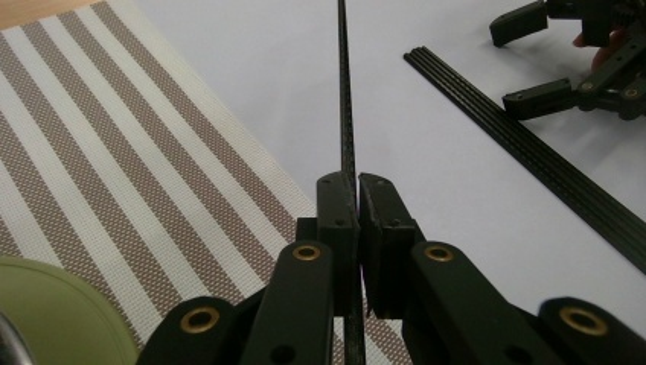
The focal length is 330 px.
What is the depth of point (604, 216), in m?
0.212
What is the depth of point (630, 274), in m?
0.199
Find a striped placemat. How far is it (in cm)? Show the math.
Pixel: (151, 201)
Endpoints: (24, 256), (208, 90)
Span in pixels = sqrt((208 - 24)^2 + (256 - 90)^2) = 248 px
True span: about 13.2 cm
Distance from the camera = focal length * true span / span in pixels = 330 * 13.2 / 248 = 17.6 cm
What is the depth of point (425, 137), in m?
0.227
